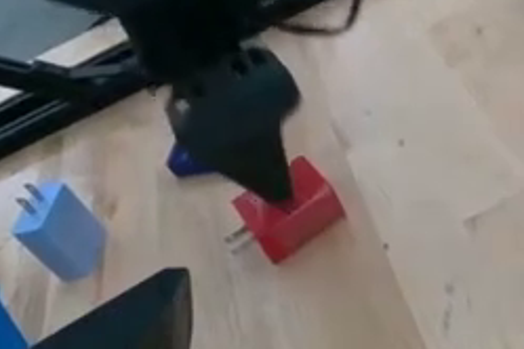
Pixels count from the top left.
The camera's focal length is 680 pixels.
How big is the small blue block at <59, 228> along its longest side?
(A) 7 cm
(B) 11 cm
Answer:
A
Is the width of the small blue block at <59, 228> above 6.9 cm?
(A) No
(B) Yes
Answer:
A
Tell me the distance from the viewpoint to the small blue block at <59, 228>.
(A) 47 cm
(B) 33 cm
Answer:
A
